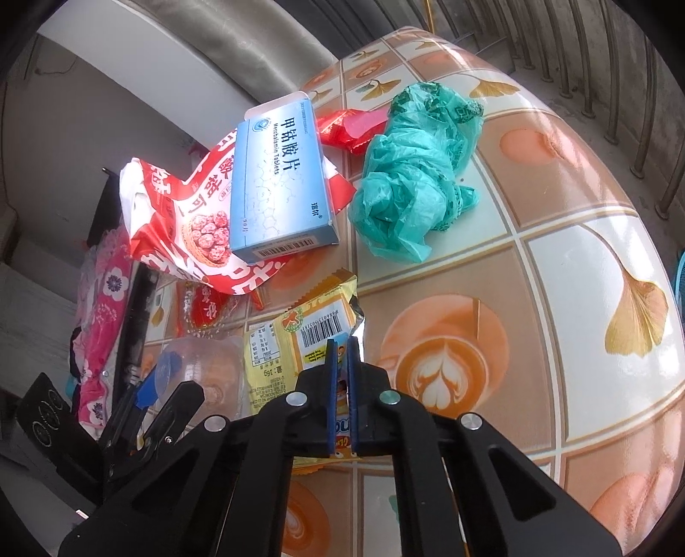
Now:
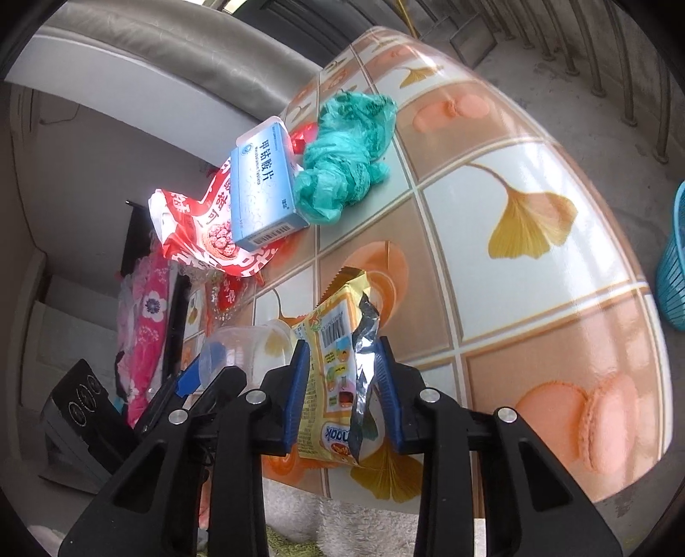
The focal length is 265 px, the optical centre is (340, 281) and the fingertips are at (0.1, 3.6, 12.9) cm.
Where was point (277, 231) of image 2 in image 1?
[295, 244]
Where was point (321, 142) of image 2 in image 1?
[404, 139]
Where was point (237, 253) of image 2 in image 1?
[227, 260]
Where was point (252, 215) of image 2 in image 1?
[263, 216]
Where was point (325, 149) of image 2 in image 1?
[413, 150]
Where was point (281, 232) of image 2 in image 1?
[299, 245]
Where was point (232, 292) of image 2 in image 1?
[213, 305]
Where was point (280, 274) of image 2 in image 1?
[288, 300]
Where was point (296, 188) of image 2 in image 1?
[370, 199]
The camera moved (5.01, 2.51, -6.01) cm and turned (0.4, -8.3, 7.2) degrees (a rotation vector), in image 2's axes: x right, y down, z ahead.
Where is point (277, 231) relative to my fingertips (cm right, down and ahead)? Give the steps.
Match in image 1: (295, 244)
Lens distortion: small
Corrected for the turn = (295, 244) rotated by (-0.4, 8.3, -7.2) degrees = (330, 250)
Shift in x = 330 - 277 = 53 px
Pixels from centre = 330 - 340 = -10 px
Depth = (focal length * move right - pixels from centre * move ahead) / shift = (265 * 5.01 - (-10) * (-6.01)) / 53 = (1327.65 - 60.1) / 53 = 1267.55 / 53 = 23.9 cm
Right of the camera: about -5.9 cm
Down from the camera: about -4.7 cm
From the fingertips = (right, down, depth) - fingertips = (-5.9, -4.7, 23.9) - (0.1, 3.6, 12.9) = (-6.0, -8.3, 11.0) cm
Between the fingers? no
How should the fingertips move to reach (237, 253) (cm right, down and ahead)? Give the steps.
Match in image 1: (227, 260)
Lens distortion: small
Corrected for the turn = (227, 260) rotated by (-0.4, 8.3, -7.2) degrees = (268, 274)
Shift in x = 268 - 237 = 31 px
Pixels from centre = 268 - 340 = -72 px
Depth = (focal length * move right - pixels from centre * move ahead) / shift = (265 * 5.01 - (-72) * (-6.01)) / 31 = (1327.65 - 432.72) / 31 = 894.93 / 31 = 28.9 cm
Right of the camera: about -11.9 cm
Down from the camera: about -3.2 cm
From the fingertips = (right, down, depth) - fingertips = (-11.9, -3.2, 28.9) - (0.1, 3.6, 12.9) = (-12.0, -6.8, 16.0) cm
Between the fingers? no
